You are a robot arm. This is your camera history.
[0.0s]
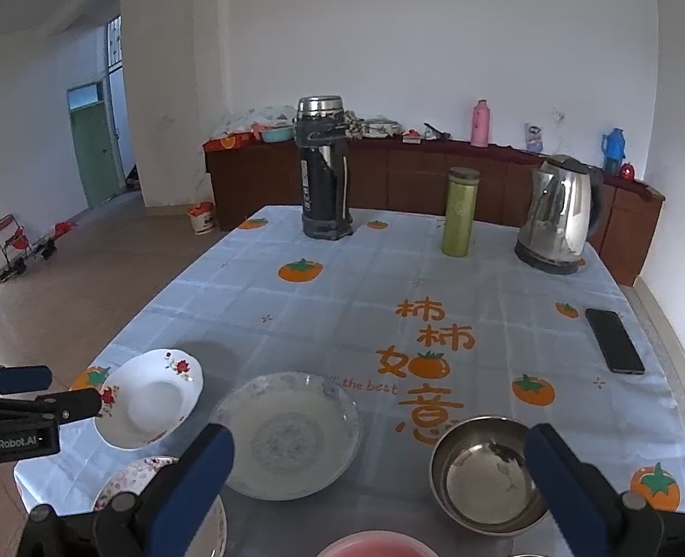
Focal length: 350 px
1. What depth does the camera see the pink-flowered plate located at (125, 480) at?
About 29.2 centimeters.
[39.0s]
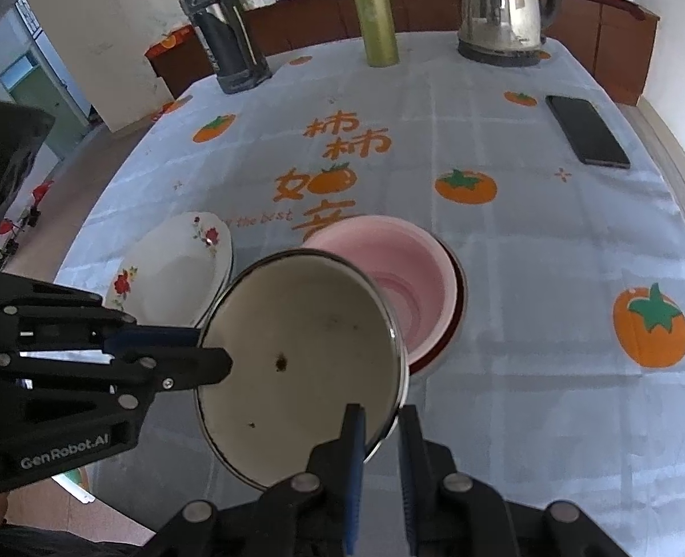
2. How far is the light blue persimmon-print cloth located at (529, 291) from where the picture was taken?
About 25.7 centimeters.
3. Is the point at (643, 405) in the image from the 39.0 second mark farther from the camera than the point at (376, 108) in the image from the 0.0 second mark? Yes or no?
No.
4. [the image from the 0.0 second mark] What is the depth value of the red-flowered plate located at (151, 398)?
About 42.4 centimeters.
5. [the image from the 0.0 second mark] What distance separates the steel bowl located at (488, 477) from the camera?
About 28.1 centimeters.
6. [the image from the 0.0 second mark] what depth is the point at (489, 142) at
About 237.9 centimeters.
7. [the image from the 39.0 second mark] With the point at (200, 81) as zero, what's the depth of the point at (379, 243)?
About -58.4 centimeters.
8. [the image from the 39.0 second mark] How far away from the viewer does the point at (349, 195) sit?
About 36.9 centimeters.
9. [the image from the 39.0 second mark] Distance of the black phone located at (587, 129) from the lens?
About 34.7 centimeters.
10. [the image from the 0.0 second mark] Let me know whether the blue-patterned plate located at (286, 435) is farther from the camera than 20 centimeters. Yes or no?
Yes.
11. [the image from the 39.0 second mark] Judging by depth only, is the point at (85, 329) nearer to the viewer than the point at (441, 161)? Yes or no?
Yes.
